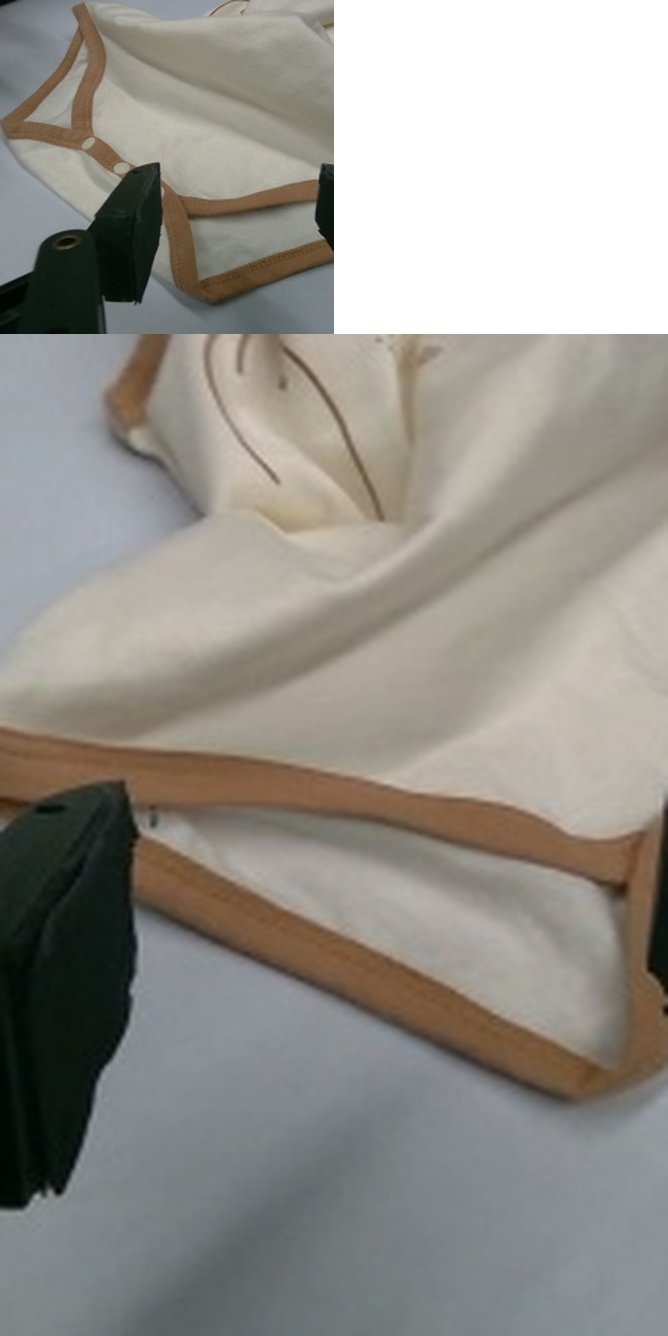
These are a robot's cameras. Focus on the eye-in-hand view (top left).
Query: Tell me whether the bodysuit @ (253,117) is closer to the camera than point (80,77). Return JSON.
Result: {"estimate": true}
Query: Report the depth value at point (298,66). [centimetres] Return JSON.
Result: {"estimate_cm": 16}
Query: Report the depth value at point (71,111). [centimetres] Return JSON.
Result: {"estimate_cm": 21}
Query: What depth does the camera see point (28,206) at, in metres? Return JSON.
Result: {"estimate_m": 0.17}
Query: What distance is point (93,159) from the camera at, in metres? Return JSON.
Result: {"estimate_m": 0.19}
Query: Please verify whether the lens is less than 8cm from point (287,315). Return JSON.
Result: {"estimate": false}
